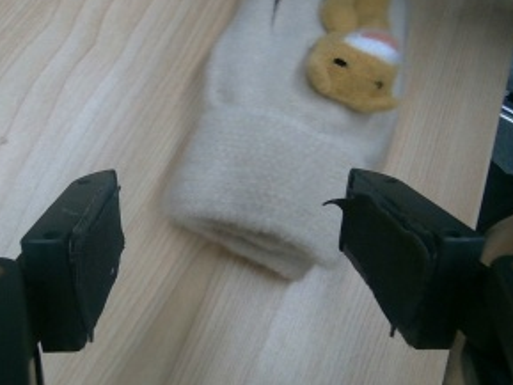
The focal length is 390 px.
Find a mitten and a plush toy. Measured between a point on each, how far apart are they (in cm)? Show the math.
Mitten: at (277, 146), depth ≈ 15.7 cm
Plush toy: at (354, 59), depth ≈ 15.5 cm
Difference in the image plane ≈ 4.7 cm
Depth difference = 15.7 - 15.5 = 0.2 cm
Straight-line distance = sqrt(difference in the image plane^2 + depth difference^2) = sqrt(4.7^2 + 0.2^2) = 4.7 cm
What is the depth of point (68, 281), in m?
0.073
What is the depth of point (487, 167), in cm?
21.9
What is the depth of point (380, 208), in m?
0.087
